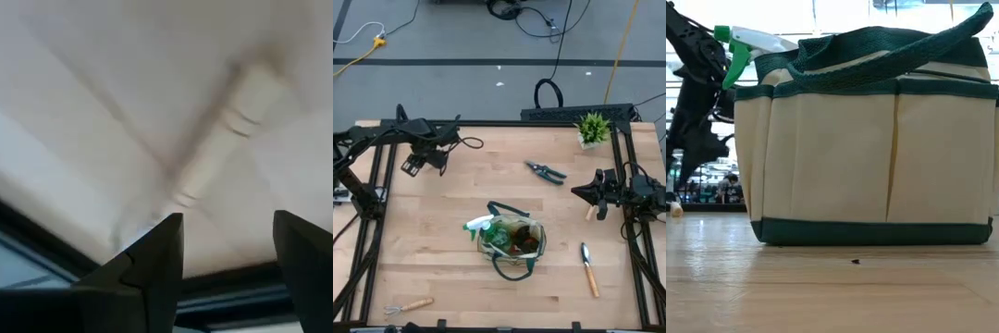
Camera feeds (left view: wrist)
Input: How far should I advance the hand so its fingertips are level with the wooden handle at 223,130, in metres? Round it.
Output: 0.06 metres
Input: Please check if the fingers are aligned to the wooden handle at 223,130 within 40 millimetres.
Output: Yes
